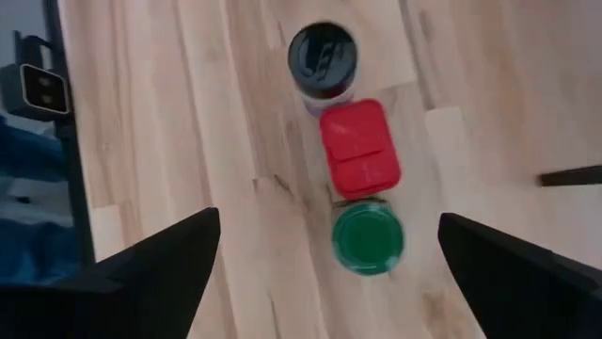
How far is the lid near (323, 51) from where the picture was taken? It's about 188 mm away.
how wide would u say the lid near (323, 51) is My estimate is 43 mm.
